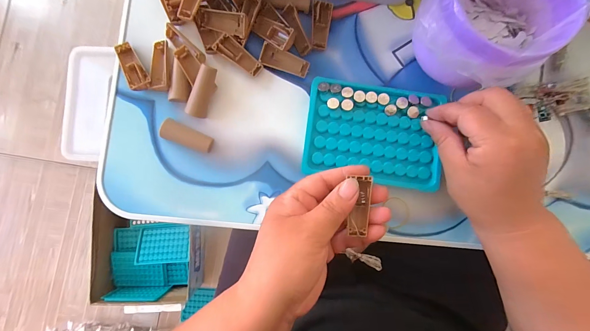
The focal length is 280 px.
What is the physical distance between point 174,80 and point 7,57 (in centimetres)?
91.3

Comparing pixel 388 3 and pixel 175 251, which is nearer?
pixel 388 3

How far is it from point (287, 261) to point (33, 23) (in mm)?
1075

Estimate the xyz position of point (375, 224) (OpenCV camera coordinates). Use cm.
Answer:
(6.5, 4.8, 22.3)

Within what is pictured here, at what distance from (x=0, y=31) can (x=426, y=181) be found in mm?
1188

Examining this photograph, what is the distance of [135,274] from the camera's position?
0.699 metres

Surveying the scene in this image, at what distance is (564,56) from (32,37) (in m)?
1.191

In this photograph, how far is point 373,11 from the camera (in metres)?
0.296

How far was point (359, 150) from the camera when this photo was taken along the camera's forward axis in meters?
0.266

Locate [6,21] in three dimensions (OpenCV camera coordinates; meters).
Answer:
(-0.840, -0.419, 0.803)

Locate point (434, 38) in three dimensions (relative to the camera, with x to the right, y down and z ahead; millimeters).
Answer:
(117, -106, 232)

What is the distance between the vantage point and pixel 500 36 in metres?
0.243

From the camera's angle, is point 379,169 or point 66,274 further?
point 66,274

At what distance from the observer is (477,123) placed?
8.39 inches

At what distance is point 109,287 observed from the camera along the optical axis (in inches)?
26.32

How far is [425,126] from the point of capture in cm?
26.1

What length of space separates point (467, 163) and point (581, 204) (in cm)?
16.7

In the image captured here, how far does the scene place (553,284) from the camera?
0.210 m

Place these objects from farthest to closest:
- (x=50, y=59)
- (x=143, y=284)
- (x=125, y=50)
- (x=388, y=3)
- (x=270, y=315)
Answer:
(x=50, y=59), (x=143, y=284), (x=388, y=3), (x=125, y=50), (x=270, y=315)

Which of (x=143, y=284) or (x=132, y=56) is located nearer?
(x=132, y=56)

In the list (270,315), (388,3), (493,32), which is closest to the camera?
(270,315)

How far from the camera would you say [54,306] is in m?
0.743

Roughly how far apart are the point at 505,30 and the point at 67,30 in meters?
1.084
